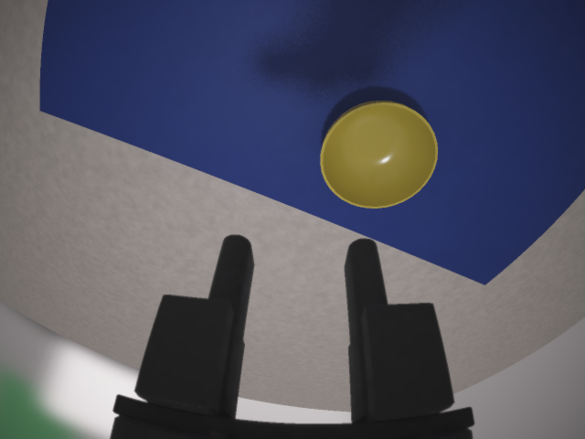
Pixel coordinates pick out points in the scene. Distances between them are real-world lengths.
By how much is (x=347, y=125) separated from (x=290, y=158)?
89 millimetres

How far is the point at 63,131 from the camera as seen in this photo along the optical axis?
1.132m

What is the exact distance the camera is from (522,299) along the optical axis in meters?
1.949

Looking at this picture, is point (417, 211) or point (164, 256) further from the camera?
point (164, 256)

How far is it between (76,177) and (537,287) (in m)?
3.468

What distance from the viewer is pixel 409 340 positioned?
0.068 m

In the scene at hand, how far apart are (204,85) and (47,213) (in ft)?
6.571

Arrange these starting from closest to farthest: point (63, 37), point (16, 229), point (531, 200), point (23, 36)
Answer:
1. point (63, 37)
2. point (531, 200)
3. point (23, 36)
4. point (16, 229)

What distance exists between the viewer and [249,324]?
2.202 m

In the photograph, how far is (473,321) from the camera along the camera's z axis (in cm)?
215.2

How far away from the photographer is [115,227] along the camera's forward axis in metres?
1.564

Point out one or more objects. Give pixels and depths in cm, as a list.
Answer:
- bowl (378,155): 36.7 cm

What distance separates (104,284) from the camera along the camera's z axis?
6.627 feet

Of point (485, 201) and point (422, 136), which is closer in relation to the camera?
point (422, 136)

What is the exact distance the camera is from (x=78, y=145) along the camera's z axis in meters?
1.192

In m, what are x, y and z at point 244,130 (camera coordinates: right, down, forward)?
(-0.061, -0.114, 0.358)

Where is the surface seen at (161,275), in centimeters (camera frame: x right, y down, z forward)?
(-90.4, 38.7, 185.0)

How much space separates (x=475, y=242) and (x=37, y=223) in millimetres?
2523
